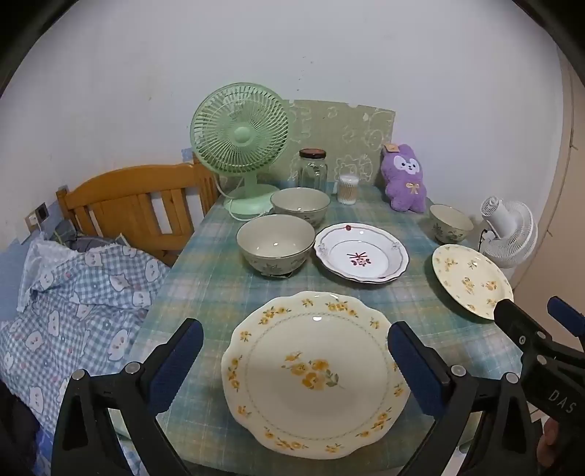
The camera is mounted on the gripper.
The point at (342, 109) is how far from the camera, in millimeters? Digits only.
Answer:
549
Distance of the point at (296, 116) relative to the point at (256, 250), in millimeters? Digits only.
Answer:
447
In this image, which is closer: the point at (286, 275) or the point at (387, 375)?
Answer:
point at (387, 375)
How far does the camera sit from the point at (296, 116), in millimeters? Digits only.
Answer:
567
